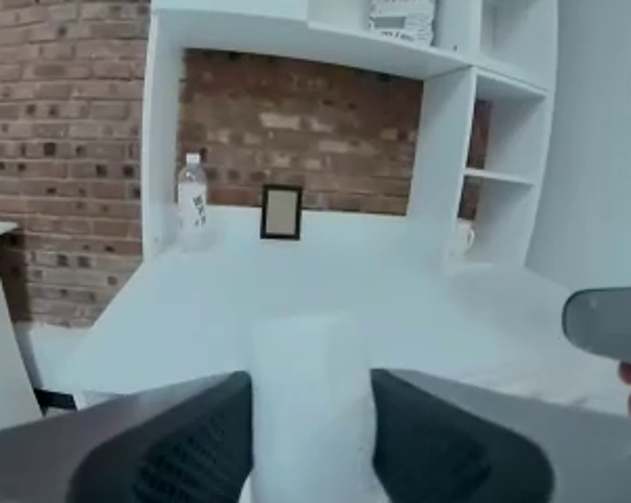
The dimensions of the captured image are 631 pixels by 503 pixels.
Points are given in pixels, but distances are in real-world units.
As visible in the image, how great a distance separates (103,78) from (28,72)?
10.11 inches

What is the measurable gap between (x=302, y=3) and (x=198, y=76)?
40.6 cm

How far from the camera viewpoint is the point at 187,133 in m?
0.80

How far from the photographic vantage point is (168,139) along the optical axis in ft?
2.14

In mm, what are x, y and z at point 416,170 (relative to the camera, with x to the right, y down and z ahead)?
(297, -232, 886)

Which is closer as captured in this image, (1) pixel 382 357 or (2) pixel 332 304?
(1) pixel 382 357

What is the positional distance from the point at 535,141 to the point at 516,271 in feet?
1.18

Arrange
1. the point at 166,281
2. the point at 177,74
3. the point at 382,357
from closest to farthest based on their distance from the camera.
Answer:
the point at 382,357, the point at 166,281, the point at 177,74

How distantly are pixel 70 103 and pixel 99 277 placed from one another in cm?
54.2

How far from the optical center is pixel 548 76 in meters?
0.67

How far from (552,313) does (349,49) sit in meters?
0.72

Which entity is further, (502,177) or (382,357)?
(502,177)

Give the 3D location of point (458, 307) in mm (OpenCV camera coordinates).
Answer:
(270, 110, 582)

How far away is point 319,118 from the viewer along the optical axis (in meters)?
0.86

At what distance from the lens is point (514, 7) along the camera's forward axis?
70.3 cm

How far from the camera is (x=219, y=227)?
83.5 centimetres

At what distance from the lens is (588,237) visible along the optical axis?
0.91 meters

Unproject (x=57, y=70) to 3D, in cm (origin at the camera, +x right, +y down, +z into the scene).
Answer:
(-73.9, -49.9, 64.5)

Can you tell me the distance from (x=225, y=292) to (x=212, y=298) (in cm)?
3.3

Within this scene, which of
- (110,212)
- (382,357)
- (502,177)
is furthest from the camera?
(110,212)

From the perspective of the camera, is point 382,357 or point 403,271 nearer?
point 382,357

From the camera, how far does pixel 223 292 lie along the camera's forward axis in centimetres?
54.4

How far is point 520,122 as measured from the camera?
0.78 m
